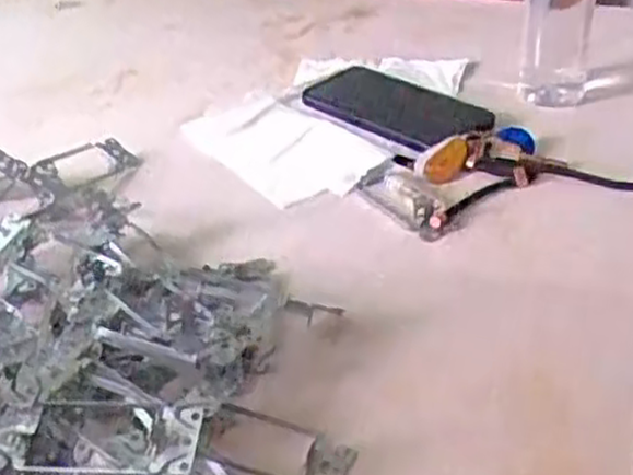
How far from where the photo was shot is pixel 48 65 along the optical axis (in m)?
0.821

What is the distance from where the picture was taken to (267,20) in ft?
2.818

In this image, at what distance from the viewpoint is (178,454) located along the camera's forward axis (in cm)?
37.8

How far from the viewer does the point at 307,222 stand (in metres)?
0.583

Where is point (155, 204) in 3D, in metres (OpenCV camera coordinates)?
(-0.119, -0.025, 0.611)

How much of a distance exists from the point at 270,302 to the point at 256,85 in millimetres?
314

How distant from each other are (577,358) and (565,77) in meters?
0.314

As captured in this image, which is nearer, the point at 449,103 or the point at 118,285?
the point at 118,285

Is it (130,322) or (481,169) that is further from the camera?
(481,169)

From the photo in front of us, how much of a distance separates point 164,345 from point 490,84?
1.356 ft

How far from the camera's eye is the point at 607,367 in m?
0.480

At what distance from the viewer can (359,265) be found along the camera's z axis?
54.8cm

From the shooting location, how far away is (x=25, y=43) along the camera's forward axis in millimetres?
851

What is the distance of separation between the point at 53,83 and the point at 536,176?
47.0 centimetres

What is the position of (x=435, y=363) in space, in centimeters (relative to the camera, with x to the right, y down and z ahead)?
(6.9, 7.3, 48.1)

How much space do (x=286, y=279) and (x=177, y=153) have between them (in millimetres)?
173

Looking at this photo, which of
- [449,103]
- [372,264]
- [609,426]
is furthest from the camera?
[449,103]

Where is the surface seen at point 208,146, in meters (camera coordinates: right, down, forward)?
(-0.089, -0.075, 0.683)

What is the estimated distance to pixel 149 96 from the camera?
0.772 metres

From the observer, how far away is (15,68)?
32.44 inches

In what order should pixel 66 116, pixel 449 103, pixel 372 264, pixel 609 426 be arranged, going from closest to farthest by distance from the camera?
1. pixel 609 426
2. pixel 372 264
3. pixel 449 103
4. pixel 66 116
